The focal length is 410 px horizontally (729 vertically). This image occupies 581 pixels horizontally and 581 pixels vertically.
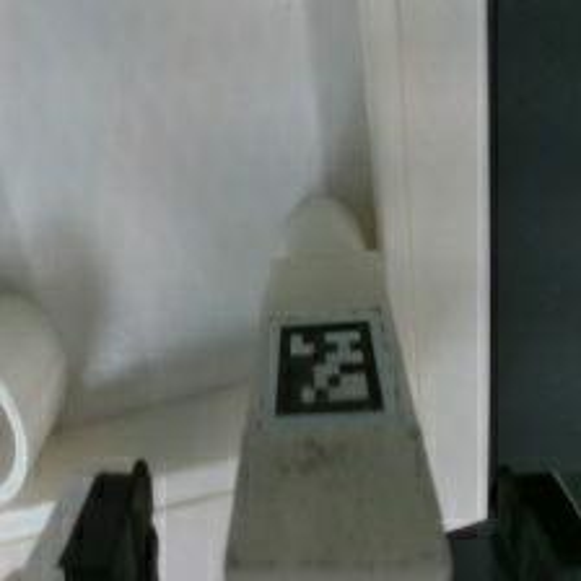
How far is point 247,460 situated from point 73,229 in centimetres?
10.4

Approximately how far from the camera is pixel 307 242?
0.406 ft

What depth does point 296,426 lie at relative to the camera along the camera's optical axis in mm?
77

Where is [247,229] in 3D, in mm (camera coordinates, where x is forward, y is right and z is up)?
(143, -16, 11)

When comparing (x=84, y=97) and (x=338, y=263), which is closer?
(x=338, y=263)

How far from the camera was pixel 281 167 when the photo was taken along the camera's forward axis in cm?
13.8

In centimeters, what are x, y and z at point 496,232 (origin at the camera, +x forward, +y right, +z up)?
(14.1, 6.9, 1.0)

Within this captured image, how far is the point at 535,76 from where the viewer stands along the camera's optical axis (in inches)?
5.09

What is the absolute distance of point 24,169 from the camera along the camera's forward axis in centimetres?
14.1

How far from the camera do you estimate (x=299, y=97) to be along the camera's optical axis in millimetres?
132

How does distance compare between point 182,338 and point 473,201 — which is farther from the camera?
point 182,338

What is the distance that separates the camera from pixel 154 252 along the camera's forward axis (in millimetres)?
147

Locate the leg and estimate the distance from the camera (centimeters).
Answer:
(333, 364), 8.7 centimeters

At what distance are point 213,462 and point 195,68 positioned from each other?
2.89 inches

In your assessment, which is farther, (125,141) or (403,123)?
(125,141)

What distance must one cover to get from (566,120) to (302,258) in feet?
0.30

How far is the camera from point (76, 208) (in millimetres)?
144

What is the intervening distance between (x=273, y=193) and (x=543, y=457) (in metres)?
0.12
